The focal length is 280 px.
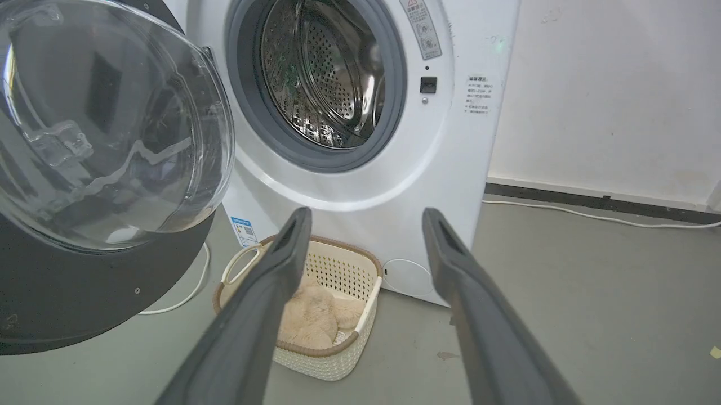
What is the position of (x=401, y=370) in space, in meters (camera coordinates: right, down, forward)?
(0.083, 0.333, 0.528)

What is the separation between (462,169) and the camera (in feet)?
1.363

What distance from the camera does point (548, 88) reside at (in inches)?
30.03

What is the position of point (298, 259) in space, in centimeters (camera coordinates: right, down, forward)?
(-2.0, 2.0, 9.1)

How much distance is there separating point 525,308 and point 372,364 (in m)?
0.366

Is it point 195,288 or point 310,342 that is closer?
point 310,342

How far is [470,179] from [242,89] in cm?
44.2

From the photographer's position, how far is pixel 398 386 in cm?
50.7

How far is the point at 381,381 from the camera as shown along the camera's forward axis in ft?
1.691

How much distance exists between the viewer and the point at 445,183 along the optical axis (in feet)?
1.435

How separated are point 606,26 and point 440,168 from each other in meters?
0.649

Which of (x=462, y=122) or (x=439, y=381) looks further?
(x=439, y=381)

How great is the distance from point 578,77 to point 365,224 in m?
0.708

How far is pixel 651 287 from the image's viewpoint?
0.627m

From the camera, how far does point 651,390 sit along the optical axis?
45.4cm

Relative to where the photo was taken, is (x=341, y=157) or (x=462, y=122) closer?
(x=462, y=122)

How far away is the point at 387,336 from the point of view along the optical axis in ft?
1.934
